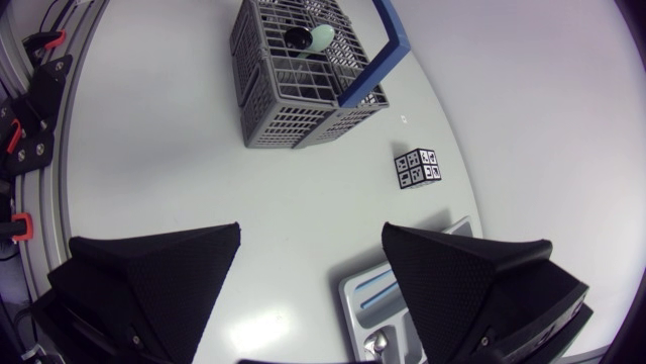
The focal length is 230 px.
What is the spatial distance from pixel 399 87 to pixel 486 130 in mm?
313

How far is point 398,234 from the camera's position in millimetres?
86

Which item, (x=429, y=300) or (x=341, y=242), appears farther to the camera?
(x=341, y=242)

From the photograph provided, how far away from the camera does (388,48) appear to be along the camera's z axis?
157 mm

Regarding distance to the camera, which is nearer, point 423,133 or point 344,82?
point 344,82

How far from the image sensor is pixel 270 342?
218 millimetres

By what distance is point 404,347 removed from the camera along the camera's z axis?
0.951ft

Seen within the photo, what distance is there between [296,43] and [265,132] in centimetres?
10.2

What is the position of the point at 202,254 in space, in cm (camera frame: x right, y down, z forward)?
(-3.8, 2.8, 6.8)

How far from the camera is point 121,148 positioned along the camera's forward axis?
0.201 meters

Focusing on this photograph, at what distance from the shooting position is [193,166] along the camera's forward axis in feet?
0.800

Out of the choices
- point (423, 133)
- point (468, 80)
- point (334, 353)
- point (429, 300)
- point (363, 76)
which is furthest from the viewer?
point (468, 80)

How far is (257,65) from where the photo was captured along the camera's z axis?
0.716ft

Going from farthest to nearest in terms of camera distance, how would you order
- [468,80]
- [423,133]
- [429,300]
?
[468,80] → [423,133] → [429,300]

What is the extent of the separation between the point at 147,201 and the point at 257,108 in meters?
0.162

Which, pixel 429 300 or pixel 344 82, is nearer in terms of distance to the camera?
pixel 429 300

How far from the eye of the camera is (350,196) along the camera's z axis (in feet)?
1.124

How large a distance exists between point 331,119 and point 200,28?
28.6cm

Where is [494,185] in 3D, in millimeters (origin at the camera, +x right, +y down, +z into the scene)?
(548, 46, 539)

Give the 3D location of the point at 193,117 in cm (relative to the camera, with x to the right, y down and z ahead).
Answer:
(-15.4, -6.7, 25.9)

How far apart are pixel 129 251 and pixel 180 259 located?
18 mm

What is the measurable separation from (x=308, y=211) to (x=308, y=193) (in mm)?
25

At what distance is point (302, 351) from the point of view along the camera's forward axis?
23.1 cm
